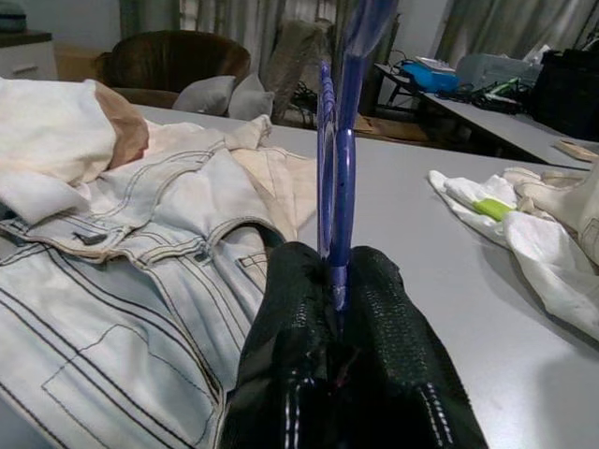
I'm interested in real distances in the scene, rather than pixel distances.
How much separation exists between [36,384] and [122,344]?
0.04 metres

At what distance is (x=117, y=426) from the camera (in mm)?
175

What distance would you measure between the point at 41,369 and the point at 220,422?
92 millimetres

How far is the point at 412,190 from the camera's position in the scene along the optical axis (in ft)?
1.83

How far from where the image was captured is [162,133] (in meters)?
0.50

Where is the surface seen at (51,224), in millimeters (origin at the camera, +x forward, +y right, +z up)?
(279, -182, -2)

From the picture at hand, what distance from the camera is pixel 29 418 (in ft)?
0.56

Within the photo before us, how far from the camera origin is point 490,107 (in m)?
1.32

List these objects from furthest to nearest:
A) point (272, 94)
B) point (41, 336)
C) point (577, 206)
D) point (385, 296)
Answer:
1. point (272, 94)
2. point (577, 206)
3. point (41, 336)
4. point (385, 296)

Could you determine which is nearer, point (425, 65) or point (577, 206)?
point (577, 206)

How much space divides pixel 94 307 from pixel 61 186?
10.8cm

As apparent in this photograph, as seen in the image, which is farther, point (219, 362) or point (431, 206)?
point (431, 206)

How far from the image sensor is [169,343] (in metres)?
0.21

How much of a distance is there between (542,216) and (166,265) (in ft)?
1.47

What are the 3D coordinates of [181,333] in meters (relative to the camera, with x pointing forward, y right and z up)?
(0.219, -0.068, -0.064)

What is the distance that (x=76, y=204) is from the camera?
29.1 centimetres

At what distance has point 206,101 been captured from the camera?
1294 mm

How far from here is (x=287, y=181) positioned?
1.473ft

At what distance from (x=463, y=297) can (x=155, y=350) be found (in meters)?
0.27

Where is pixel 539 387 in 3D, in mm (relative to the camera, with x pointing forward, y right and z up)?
(271, 172, -118)

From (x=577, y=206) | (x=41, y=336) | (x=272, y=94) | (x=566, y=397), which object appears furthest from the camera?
(x=272, y=94)

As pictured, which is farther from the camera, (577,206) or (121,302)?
(577,206)

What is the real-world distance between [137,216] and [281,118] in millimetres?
1105
